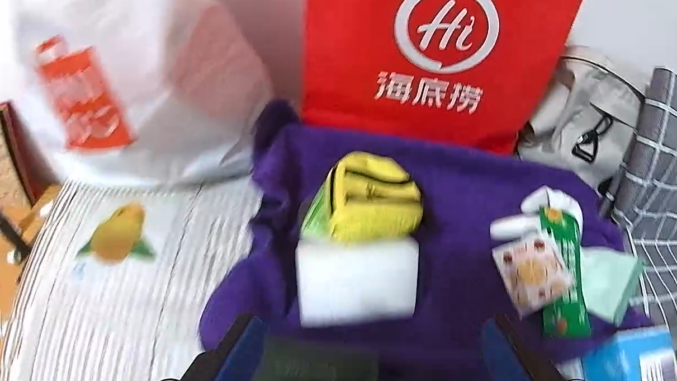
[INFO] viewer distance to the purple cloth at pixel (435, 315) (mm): 258
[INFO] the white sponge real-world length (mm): 81
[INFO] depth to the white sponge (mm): 221
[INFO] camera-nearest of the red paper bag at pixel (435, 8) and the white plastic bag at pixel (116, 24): white plastic bag
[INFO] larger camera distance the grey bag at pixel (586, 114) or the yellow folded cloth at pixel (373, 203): grey bag
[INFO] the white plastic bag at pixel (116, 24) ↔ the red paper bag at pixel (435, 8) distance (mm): 223
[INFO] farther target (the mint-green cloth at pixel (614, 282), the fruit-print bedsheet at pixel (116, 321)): mint-green cloth
